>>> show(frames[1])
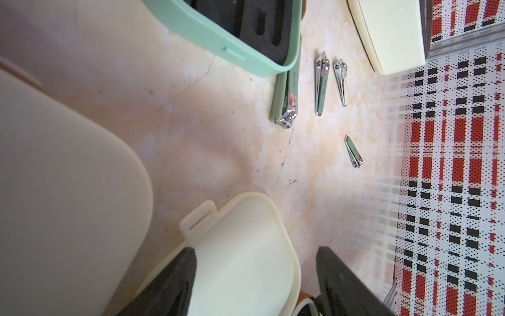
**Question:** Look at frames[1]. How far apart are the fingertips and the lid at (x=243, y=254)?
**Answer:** 1.4 in

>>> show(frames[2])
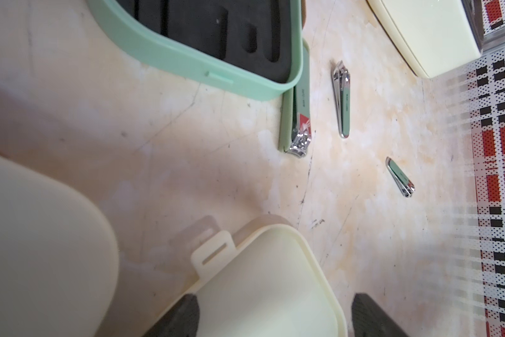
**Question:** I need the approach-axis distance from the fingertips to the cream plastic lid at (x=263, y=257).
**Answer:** 1.0 in

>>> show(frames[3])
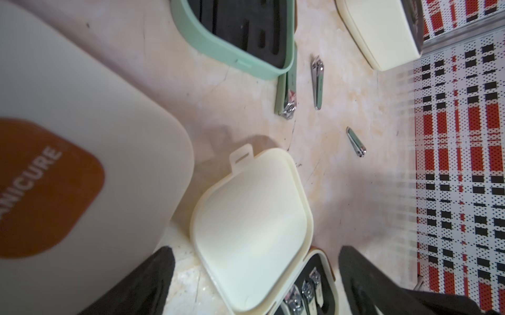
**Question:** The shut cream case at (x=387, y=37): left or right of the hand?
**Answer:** Right

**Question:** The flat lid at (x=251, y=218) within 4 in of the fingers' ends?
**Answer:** Yes

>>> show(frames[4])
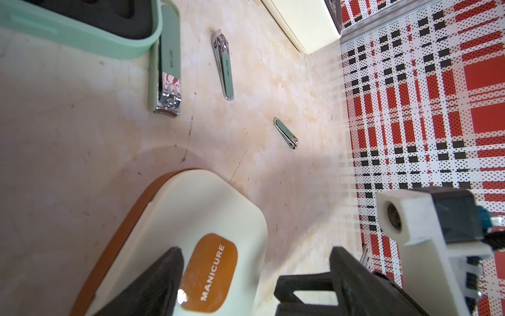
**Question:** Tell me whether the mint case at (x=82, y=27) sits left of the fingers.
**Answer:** Yes

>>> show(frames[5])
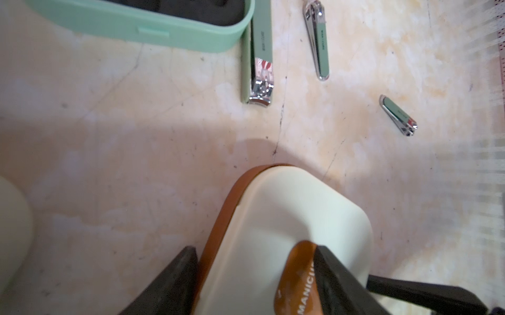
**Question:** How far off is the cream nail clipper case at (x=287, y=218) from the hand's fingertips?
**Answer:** 1.0 in

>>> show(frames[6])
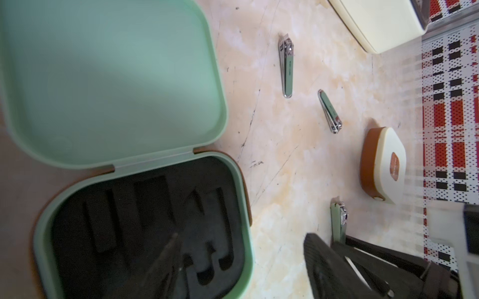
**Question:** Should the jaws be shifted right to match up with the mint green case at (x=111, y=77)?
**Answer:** No

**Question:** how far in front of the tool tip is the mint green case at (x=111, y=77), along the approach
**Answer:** 1.8 in

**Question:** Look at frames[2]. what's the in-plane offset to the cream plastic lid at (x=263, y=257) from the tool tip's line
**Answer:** 0.2 in left; 0.0 in up

